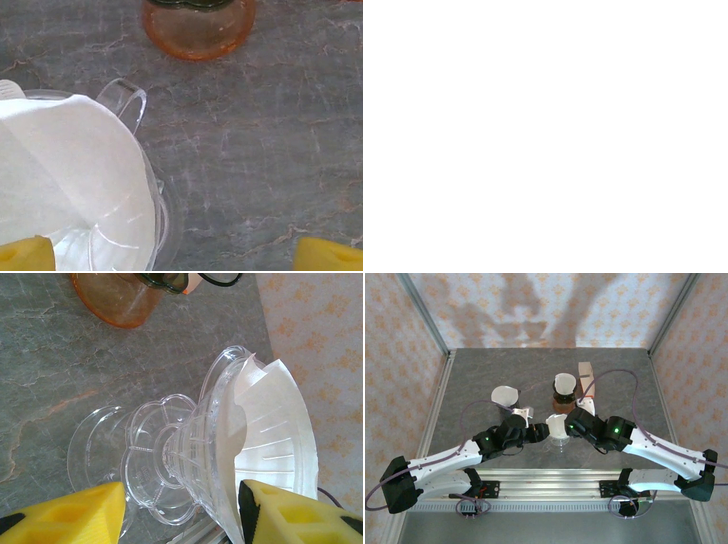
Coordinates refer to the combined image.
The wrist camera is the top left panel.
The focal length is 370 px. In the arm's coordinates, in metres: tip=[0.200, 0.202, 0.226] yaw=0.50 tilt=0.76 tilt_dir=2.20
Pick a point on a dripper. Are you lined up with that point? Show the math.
Dripper: at (126, 102)
Going straight down, the gripper lands at: (205, 237)
Gap right in the image ≈ -0.067 m
Gap up in the image ≈ 0.117 m
Image right, in the arm's axes = (cos(yaw), sin(yaw)) = (cos(0.50), sin(0.50)) = (0.878, 0.479)
Image up, in the arm's axes = (-sin(yaw), cos(yaw)) = (-0.479, 0.878)
Move = gap right × image right + gap up × image up = -0.067 × (0.878, 0.479) + 0.117 × (-0.479, 0.878) = (-0.115, 0.071) m
New position = tip + move = (0.200, 0.202) + (-0.115, 0.071) = (0.085, 0.273) m
Distance to move = √((-0.115)² + 0.071²) = 0.135 m
Lined up (within 0.02 m)? 0.135 ≥ 0.02, so no
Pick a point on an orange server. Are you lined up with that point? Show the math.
Orange server: at (197, 29)
Going straight down, the gripper lands at: (205, 237)
Gap right in the image ≈ -0.001 m
Gap up in the image ≈ 0.181 m
Image right, in the arm's axes = (cos(yaw), sin(yaw)) = (cos(0.50), sin(0.50)) = (0.878, 0.479)
Image up, in the arm's axes = (-sin(yaw), cos(yaw)) = (-0.479, 0.878)
Move = gap right × image right + gap up × image up = -0.001 × (0.878, 0.479) + 0.181 × (-0.479, 0.878) = (-0.088, 0.158) m
New position = tip + move = (0.200, 0.202) + (-0.088, 0.158) = (0.112, 0.360) m
Distance to move = √((-0.088)² + 0.158²) = 0.181 m
Lined up (within 0.02 m)? 0.181 ≥ 0.02, so no
